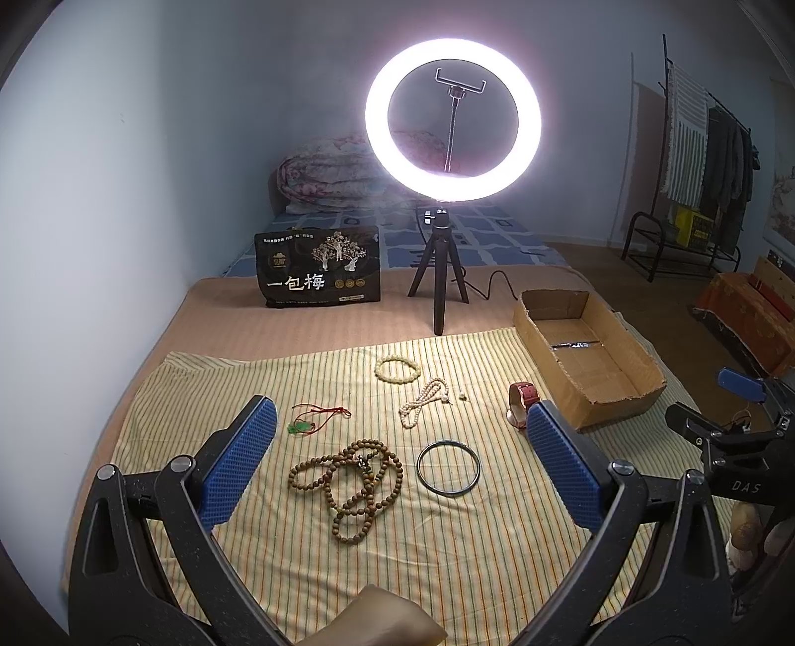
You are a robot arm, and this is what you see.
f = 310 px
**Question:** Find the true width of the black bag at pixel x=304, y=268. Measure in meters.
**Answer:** Around 0.143 meters.

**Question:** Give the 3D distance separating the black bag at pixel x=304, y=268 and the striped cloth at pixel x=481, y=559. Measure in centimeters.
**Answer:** Around 51.6 centimeters.

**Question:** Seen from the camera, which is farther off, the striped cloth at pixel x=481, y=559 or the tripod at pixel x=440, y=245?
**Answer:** The tripod.

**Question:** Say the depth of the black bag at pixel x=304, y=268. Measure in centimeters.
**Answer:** Around 53.6 centimeters.

